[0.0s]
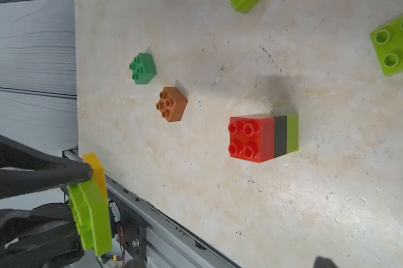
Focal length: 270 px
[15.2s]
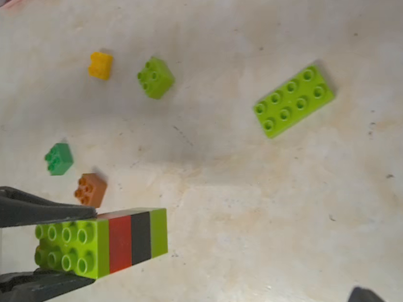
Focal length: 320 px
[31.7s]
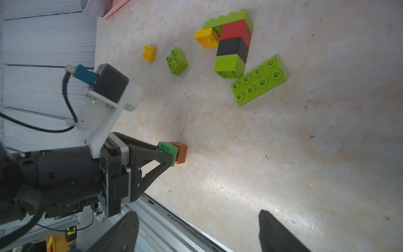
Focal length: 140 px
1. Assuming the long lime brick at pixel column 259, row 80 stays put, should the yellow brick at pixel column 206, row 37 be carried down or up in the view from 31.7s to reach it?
down
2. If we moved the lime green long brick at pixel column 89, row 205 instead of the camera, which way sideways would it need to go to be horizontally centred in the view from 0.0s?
right
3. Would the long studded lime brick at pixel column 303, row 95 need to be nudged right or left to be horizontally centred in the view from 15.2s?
left
